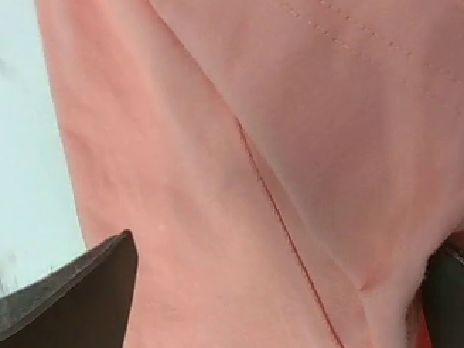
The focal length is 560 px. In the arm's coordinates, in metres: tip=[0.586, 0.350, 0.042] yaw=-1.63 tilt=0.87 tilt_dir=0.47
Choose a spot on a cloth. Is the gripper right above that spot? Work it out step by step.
Cloth: at (324, 43)
Where the gripper would land: (304, 236)
Error right in the image: about 0.008 m
Error up in the image: about 0.055 m
Image right, in the arm's axes = (cos(yaw), sin(yaw)) = (cos(-1.63), sin(-1.63)) = (-0.059, -0.998)
Image up, in the arm's axes = (-sin(yaw), cos(yaw)) = (0.998, -0.059)
Move = error right * image right + error up * image up = 0.008 * (-0.059, -0.998) + 0.055 * (0.998, -0.059) = (0.054, -0.011) m
Goal = tip + move = (0.586, 0.350) + (0.054, -0.011) = (0.640, 0.339) m
Length of the move = sqrt(0.054^2 + (-0.011)^2) = 0.055 m
Lined up (within 0.02 m)? 0.055 >= 0.02, so no
